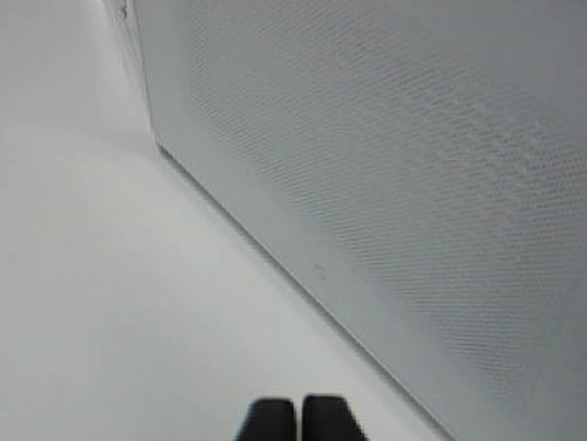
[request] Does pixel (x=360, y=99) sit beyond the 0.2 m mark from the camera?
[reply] Yep.
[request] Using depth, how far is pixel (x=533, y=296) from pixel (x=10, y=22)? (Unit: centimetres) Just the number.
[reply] 49.7
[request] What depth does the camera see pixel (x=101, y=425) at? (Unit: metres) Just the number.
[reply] 0.401
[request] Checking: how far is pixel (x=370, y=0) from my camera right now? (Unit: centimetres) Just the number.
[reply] 29.9
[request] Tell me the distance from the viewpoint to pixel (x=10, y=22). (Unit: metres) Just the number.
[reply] 0.640
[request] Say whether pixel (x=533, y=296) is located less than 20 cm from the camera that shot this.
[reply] Nope.
